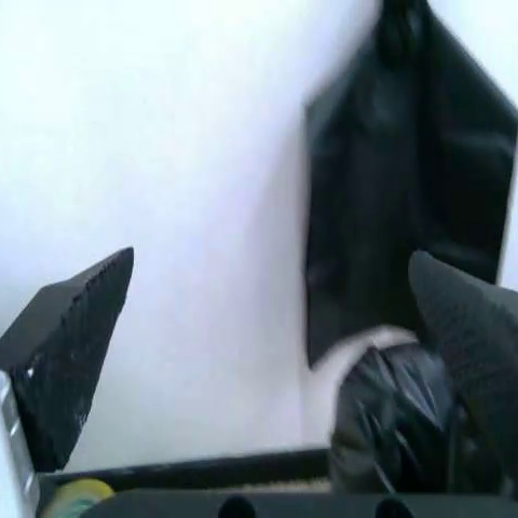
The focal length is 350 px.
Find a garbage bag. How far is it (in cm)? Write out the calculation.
Pixel: (412, 130)
Edges: (309, 182), (509, 184)
Size in the image = √((509 - 309)² + (184 - 182)²) = 200 px
Physical size ≈ 24.3 cm
Depth = focal length × physical size / size in the image = 350 × 24.3 / 200 = 42.5 cm
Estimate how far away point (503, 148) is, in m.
0.41
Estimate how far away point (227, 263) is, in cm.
51.3
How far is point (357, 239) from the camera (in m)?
0.49
